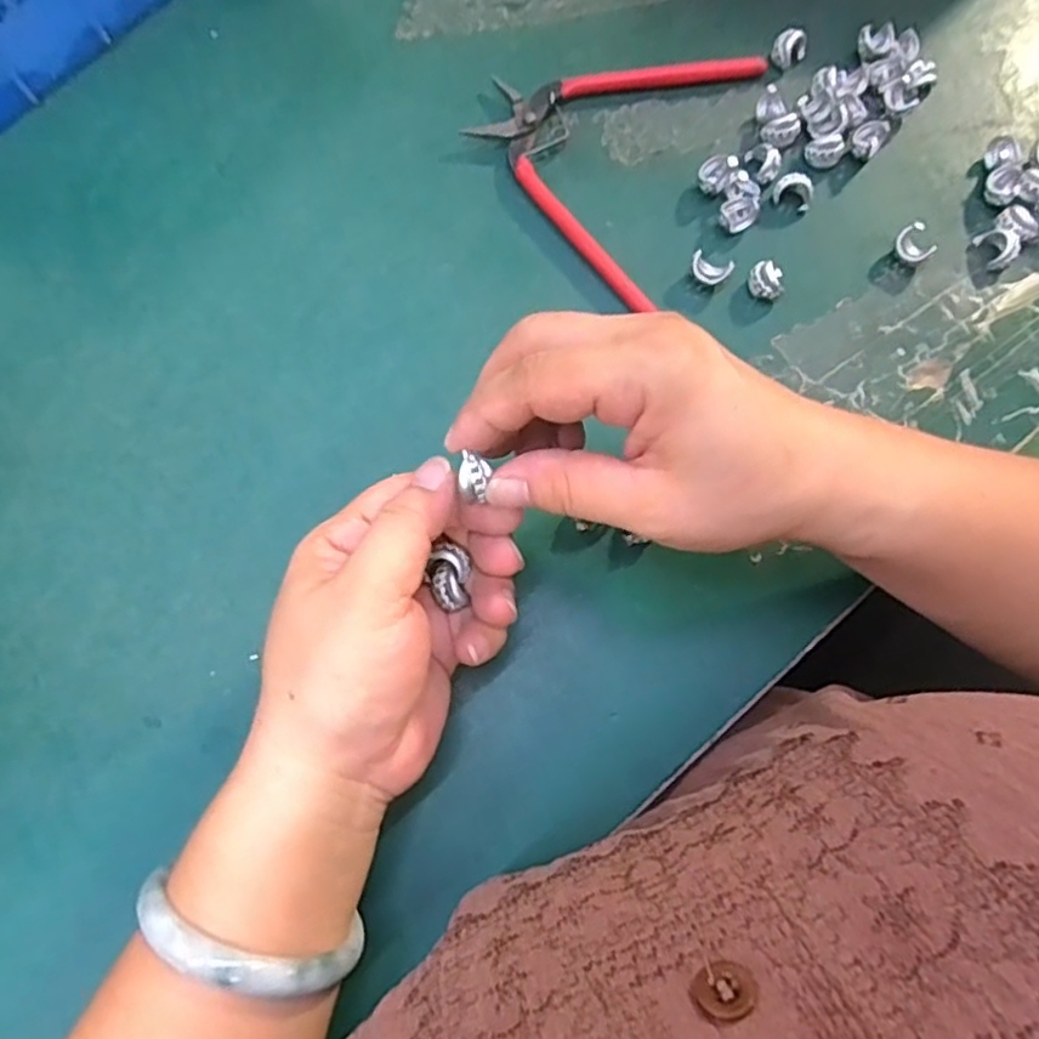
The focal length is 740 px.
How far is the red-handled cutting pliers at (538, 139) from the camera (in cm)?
35.4
